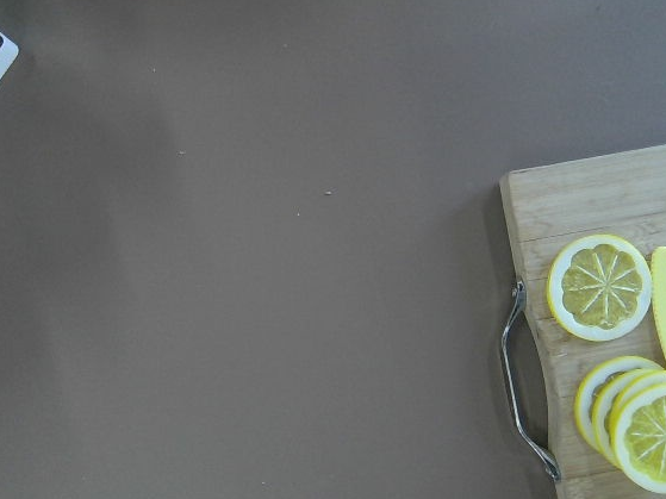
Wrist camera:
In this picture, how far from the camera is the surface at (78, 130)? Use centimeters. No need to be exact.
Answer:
~33 cm
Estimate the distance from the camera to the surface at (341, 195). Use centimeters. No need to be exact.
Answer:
~33 cm
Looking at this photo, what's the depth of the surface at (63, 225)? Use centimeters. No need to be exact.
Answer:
~33 cm
